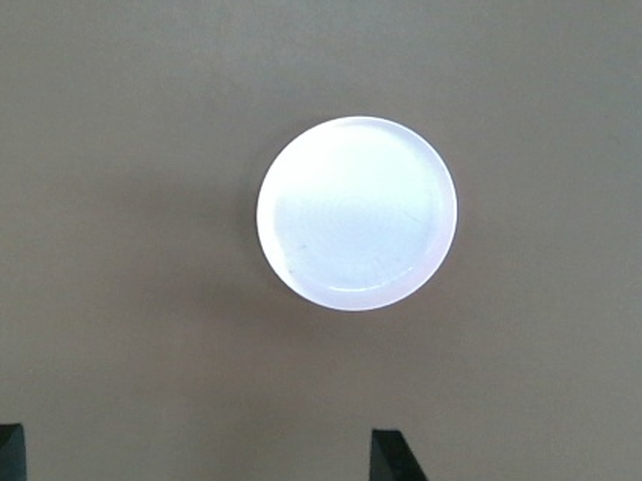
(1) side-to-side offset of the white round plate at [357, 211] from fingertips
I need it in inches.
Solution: Right 4.9 inches.
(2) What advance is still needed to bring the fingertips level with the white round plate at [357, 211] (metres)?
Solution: Roughly 0.407 metres.
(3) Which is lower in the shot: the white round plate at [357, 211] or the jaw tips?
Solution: The jaw tips.
